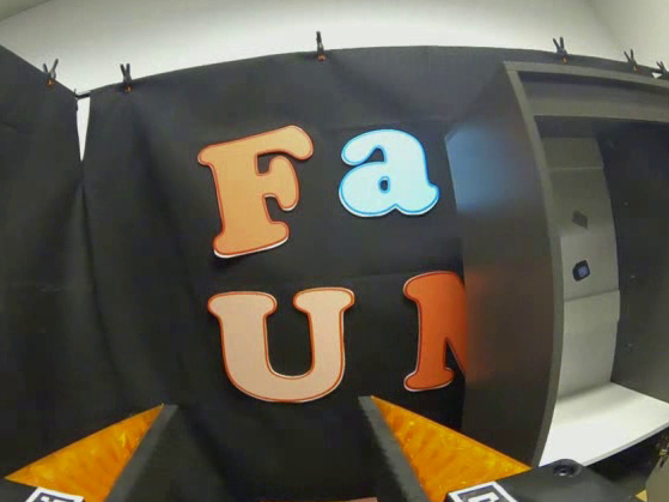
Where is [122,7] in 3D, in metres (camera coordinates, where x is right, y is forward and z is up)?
(-0.800, 1.068, 1.123)

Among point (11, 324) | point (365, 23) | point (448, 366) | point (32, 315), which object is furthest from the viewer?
point (365, 23)

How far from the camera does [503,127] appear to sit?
1.504 feet

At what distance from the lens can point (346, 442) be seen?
841 millimetres

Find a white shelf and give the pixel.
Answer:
(602,418)

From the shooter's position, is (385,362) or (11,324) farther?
(385,362)

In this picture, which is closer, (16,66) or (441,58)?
(16,66)

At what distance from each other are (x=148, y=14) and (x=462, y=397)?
1.745m

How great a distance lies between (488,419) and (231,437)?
648mm

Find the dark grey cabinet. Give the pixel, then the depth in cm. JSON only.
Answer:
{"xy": [517, 276], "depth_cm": 48.9}

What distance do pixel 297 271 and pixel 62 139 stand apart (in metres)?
0.709

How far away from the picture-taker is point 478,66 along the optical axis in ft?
2.972

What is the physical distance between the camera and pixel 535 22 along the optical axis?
1.240 meters

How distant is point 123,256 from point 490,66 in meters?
1.152

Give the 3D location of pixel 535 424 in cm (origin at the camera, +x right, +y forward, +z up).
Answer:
(28.3, 41.7, -26.2)

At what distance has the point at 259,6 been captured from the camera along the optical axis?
1091mm

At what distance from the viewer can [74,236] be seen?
30.05 inches

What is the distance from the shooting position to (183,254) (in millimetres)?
880

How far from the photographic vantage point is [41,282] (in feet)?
2.026
